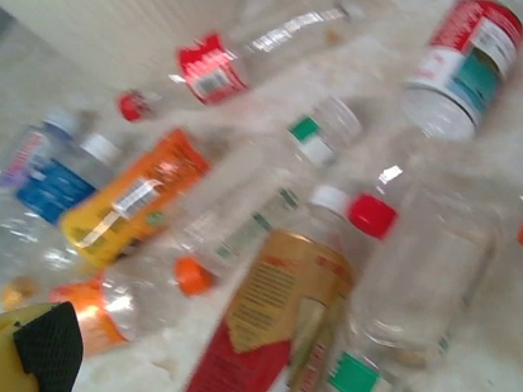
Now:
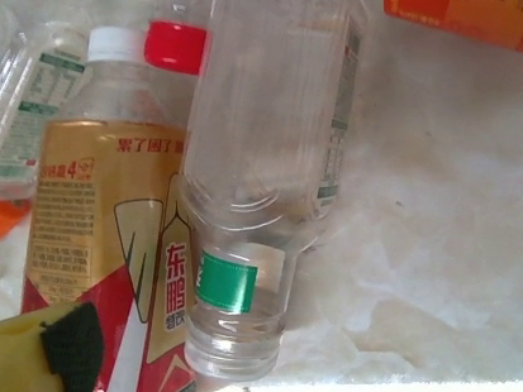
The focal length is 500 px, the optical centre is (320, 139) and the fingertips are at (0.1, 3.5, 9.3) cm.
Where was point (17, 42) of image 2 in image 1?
[261, 175]
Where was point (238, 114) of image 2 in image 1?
[393, 273]
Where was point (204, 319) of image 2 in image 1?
out of view
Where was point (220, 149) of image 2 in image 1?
[372, 292]
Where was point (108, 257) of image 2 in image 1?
[285, 328]
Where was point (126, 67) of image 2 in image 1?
[332, 215]
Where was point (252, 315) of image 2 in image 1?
out of view
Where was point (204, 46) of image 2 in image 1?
[391, 221]
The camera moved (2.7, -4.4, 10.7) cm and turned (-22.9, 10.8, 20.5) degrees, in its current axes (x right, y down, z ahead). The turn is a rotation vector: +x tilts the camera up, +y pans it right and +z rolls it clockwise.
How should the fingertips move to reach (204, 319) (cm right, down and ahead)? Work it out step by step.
Same point in image 1: out of view, so can't triangulate
Depth: about 19.8 cm
Right of the camera = (x - centre x) * depth / focal length = (204 - 320) * 19.8 / 500 = -4.6 cm
Down from the camera = (y - centre y) * depth / focal length = (319 - 139) * 19.8 / 500 = 7.1 cm
Offset = (right, down, depth) - fingertips = (-4.6, 7.1, 19.8) - (0.1, 3.5, 9.3) = (-4.7, 3.6, 10.5) cm
Between the fingers? no
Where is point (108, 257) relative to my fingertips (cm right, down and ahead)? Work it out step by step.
Same point in image 1: (285, 328)
Lens distortion: small
With the camera's turn undone = (285, 328) rotated by (22.9, -10.8, -20.5) degrees = (226, 142)
Parallax in x = 226 - 108 = 118 px
Pixels from centre = 226 - 320 = -94 px
Depth = (focal length * move right - pixels from centre * move ahead) / parallax = (500 * 2.7 - (-94) * 10.7) / 118 = (1350 - (-1005.8)) / 118 = 2355.8 / 118 = 20.0 cm
Right of the camera = (x - centre x) * depth / focal length = (108 - 320) * 20.0 / 500 = -8.5 cm
Down from the camera = (y - centre y) * depth / focal length = (257 - 139) * 20.0 / 500 = 4.7 cm
Offset = (right, down, depth) - fingertips = (-8.5, 4.7, 20.0) - (0.1, 3.5, 9.3) = (-8.6, 1.2, 10.7) cm
Between the fingers? no
